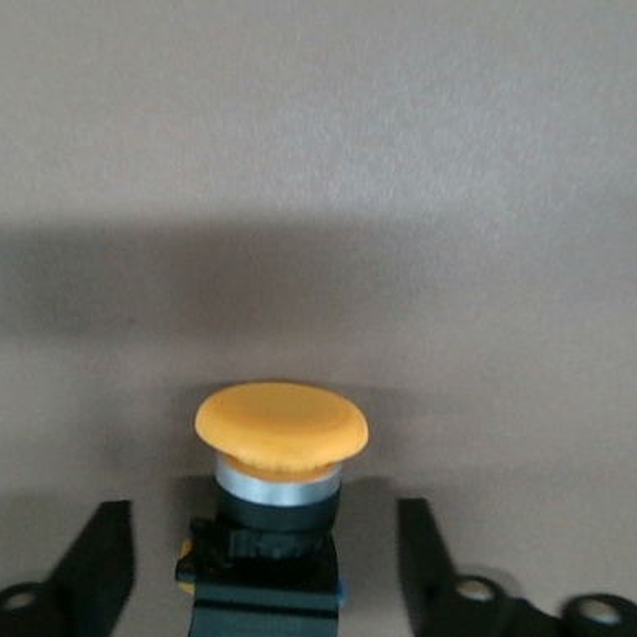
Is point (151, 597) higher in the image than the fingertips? nope
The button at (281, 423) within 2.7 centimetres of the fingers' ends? nope
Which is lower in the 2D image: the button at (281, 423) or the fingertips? the fingertips
